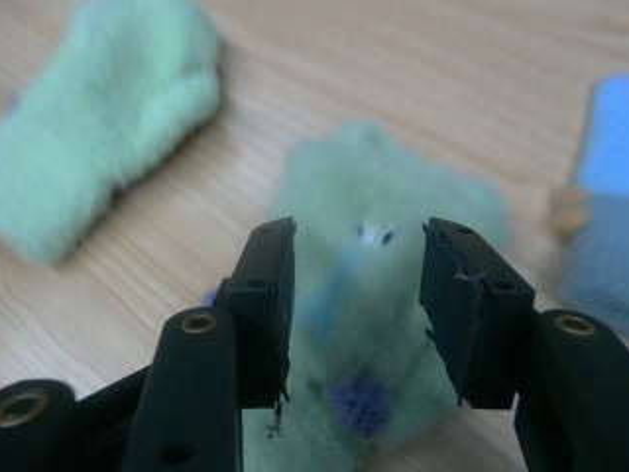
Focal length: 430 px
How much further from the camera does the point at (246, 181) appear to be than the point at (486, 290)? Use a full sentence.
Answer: Subtracting the depth of the point at (486, 290) from that of the point at (246, 181) gives 9.0 cm.
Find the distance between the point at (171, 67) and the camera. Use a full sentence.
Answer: The z-distance from the camera to the point at (171, 67) is 15.6 cm.
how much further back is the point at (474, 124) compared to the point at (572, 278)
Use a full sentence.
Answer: The point at (474, 124) is more remote from the camera than the point at (572, 278) by 3.5 cm.
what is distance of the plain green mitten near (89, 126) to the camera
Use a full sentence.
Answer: Along the camera's viewing axis, the plain green mitten near (89, 126) is 14.4 cm out.
